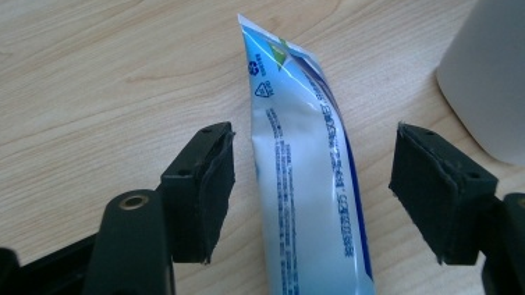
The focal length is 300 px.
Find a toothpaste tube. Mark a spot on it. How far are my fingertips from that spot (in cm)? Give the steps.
Where the fingertips would meet: at (311, 148), depth ≈ 11.4 cm
Toothpaste tube: at (316, 256), depth ≈ 11.0 cm
Forward = object depth - fingertip depth = 11.0 - 11.4 = -0.4 cm
Right of the fingertips ≈ 0.2 cm
Down from the fingertips ≈ 3.9 cm
Total distance = √(forward² + right² + down²) = √((-0.4)² + 0.2² + 3.9²) = 3.9 cm
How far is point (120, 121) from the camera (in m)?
0.174
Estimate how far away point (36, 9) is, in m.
0.209
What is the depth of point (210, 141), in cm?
8.5
